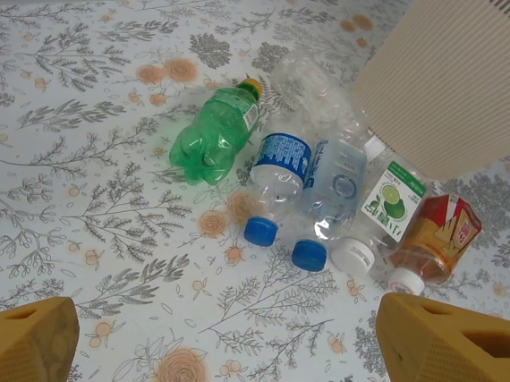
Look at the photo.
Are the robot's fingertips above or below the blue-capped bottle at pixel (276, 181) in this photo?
Below.
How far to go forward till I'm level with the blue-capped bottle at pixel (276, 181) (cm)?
Around 24.8 cm.
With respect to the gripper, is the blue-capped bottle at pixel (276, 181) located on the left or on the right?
Right.
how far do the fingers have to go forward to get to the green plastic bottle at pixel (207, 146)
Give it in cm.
Around 23.9 cm.
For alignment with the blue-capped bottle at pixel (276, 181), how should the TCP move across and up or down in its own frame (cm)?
Right 5.1 cm, down 7.8 cm.
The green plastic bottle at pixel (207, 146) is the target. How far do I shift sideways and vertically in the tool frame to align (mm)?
Left 16 mm, down 38 mm.
